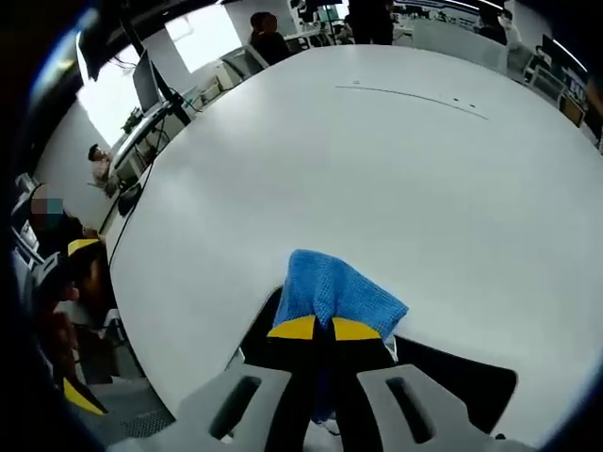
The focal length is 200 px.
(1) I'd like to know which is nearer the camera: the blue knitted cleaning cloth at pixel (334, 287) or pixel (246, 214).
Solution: blue knitted cleaning cloth at pixel (334, 287)
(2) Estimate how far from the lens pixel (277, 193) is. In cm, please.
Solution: 20.8
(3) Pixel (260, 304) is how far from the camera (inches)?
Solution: 6.0
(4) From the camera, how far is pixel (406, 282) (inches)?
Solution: 5.2
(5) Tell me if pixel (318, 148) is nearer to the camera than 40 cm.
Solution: yep
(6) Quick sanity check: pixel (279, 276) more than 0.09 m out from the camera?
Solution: yep
